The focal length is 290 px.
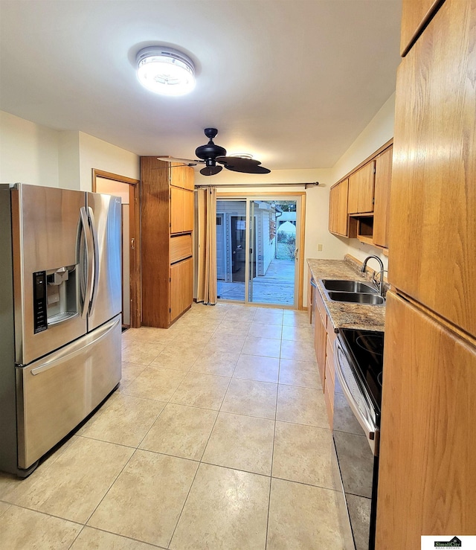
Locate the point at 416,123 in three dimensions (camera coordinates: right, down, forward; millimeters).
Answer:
(401, -340, 660)

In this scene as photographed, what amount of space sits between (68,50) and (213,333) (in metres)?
3.41

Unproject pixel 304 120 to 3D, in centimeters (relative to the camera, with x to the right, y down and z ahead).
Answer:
(61, -142, 270)

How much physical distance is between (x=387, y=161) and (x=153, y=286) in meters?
3.46

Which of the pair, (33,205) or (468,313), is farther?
(33,205)

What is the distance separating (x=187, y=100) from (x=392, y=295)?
217 cm

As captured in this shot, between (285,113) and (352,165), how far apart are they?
1.40 m

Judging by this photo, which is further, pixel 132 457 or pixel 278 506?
pixel 132 457

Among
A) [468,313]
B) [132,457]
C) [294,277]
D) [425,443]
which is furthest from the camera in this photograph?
[294,277]

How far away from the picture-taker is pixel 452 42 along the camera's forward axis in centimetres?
52

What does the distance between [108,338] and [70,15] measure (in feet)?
6.95

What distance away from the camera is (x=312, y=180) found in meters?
5.16

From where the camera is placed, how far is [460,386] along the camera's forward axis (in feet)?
1.58

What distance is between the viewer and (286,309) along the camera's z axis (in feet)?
17.9

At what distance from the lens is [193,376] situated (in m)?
3.03

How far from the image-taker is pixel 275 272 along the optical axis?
5.87 m

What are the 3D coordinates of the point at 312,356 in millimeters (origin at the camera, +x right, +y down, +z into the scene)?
(895, 979, 3508)

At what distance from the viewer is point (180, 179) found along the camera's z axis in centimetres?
455

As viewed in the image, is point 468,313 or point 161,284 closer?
point 468,313

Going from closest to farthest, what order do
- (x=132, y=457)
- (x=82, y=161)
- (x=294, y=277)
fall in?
(x=132, y=457), (x=82, y=161), (x=294, y=277)

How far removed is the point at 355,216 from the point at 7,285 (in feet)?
9.71

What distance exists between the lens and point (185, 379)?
2957mm

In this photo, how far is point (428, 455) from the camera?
0.56m
